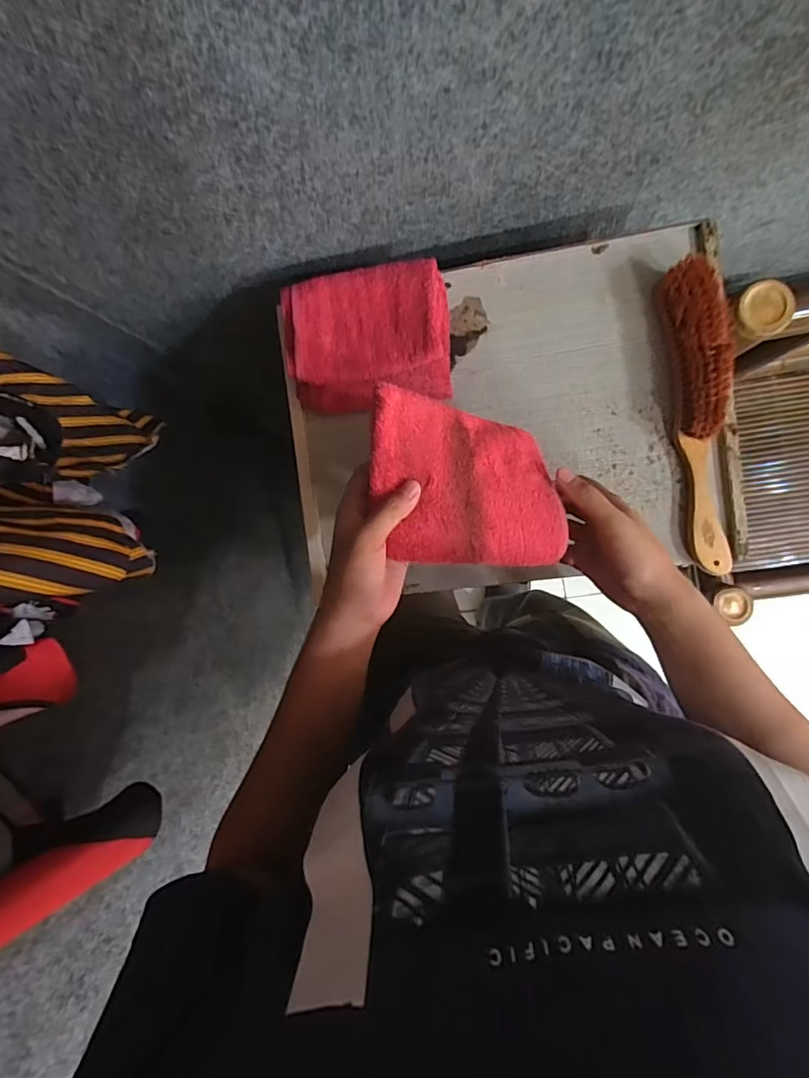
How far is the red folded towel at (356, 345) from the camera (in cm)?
45.6
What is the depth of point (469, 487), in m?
0.353
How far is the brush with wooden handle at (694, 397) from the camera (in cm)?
42.3
